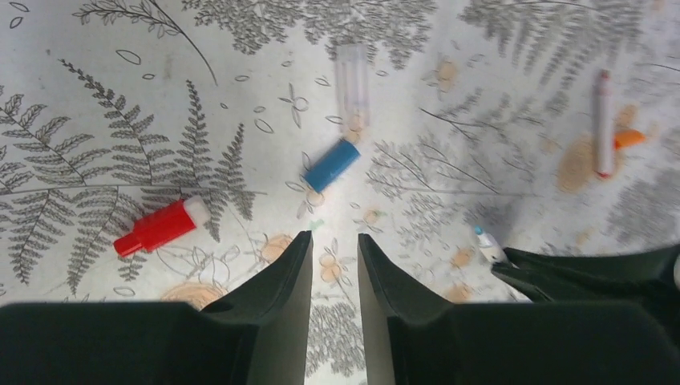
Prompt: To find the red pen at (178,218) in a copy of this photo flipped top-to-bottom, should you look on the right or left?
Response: left

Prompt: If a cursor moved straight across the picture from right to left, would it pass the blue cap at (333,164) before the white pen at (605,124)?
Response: no

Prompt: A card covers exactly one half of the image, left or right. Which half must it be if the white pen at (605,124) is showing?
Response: left

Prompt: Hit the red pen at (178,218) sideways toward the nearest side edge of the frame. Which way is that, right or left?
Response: left

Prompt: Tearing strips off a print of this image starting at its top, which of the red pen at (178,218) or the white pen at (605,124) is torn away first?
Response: the white pen

